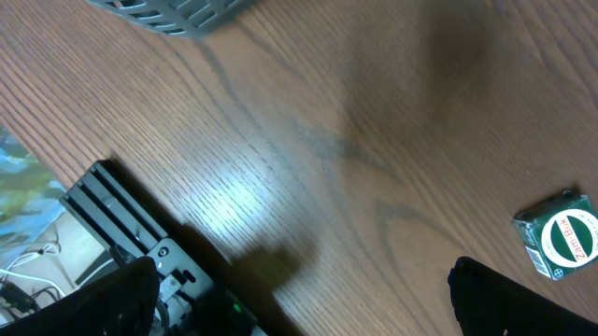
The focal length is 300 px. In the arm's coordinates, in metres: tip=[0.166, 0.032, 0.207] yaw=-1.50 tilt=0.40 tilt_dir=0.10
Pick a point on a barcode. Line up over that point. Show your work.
Barcode: at (534, 255)
Spot straight below the gripper: (303, 189)
Error right in the image ~ 0.230 m
Error up in the image ~ -0.059 m
Image right, in the arm's axes = (cos(yaw), sin(yaw)) = (cos(-1.50), sin(-1.50)) = (0.071, -0.997)
Image up, in the arm's axes = (-sin(yaw), cos(yaw)) = (0.997, 0.071)
Move = error right * image right + error up * image up = 0.230 * (0.071, -0.997) + (-0.059) * (0.997, 0.071) = (-0.042, -0.233) m
Target = tip + move = (0.166, 0.032) + (-0.042, -0.233) = (0.124, -0.201) m
Distance to move = sqrt((-0.042)**2 + (-0.233)**2) = 0.237 m
Lined up already (within 0.02 m)? 0.237 >= 0.02, so no
